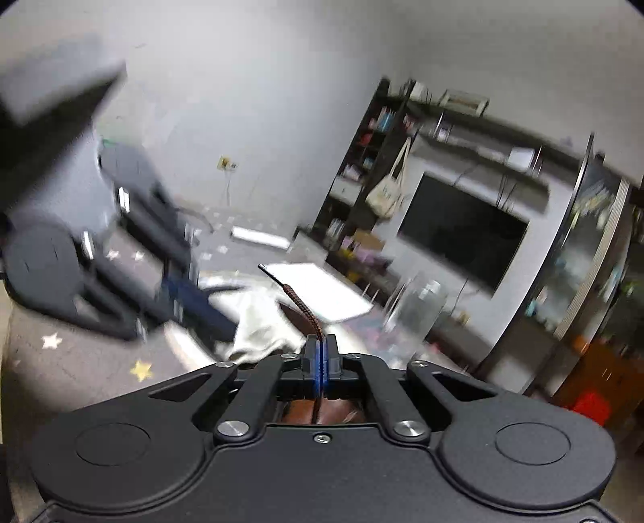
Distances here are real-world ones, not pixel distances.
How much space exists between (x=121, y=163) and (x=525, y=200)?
2507 mm

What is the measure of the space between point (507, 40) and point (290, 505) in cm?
313.5

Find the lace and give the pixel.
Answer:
(300, 306)

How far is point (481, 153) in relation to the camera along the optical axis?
2010 millimetres

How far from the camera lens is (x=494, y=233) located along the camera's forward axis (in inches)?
82.36

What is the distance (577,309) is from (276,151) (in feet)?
8.18

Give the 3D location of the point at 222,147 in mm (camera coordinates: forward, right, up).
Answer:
(2022, -742, 889)

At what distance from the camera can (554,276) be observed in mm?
1543

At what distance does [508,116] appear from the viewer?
1.85m

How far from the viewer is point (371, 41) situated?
218.8 cm

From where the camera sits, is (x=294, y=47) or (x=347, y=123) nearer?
(x=294, y=47)

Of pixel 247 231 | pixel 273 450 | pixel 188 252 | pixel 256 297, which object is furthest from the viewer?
pixel 247 231

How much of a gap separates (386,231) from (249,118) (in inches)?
63.71

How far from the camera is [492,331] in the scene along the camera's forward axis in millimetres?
2062

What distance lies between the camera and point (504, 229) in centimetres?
202.7

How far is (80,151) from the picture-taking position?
12.3 cm

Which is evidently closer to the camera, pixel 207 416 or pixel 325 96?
pixel 207 416

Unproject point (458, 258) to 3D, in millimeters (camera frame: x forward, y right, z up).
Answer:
(2301, 1117, 72)
